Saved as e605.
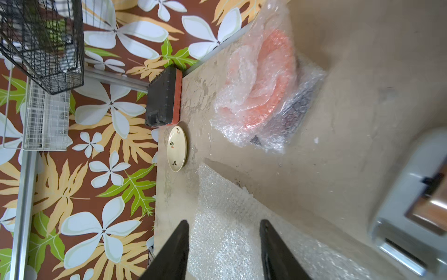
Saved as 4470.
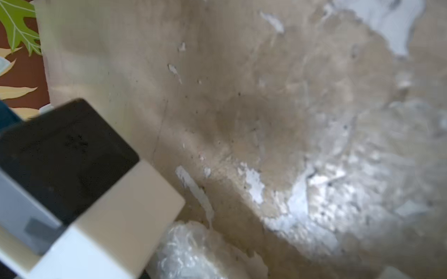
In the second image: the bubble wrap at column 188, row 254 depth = 96 millimeters
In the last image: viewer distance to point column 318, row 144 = 69 millimeters
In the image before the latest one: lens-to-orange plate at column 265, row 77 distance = 202 millimeters
